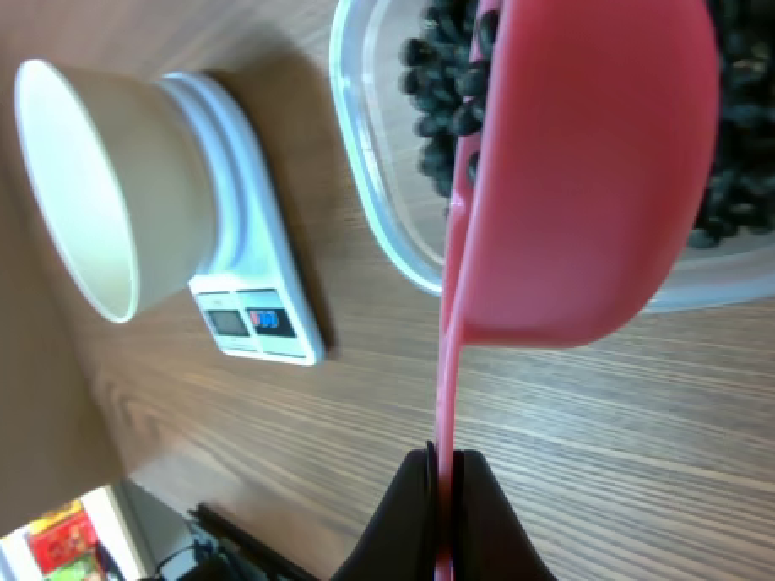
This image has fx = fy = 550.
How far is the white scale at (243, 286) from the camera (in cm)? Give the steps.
True size ≈ 21.6 cm
Edges: (179, 73), (271, 361)
Apparent size = √((271 − 179)² + (361 − 73)²) = 302 px
Distance from the camera = focal length × true size / apparent size = 550 × 21.6 / 302 = 39.3 cm
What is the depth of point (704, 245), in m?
0.141
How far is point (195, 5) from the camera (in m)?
0.373
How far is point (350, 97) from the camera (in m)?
0.194
